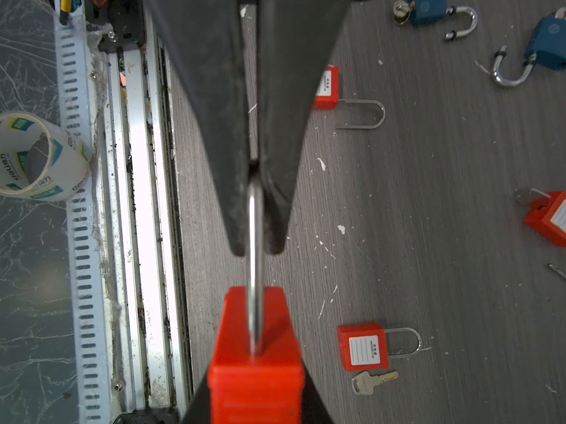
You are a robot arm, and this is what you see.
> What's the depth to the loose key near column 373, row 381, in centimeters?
28.3 cm
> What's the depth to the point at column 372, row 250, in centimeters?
29.3 cm
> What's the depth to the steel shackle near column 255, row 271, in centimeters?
5.6 cm
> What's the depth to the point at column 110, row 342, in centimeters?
26.6 cm
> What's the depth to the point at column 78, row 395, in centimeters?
26.0 cm
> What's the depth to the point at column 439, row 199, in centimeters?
30.1 cm
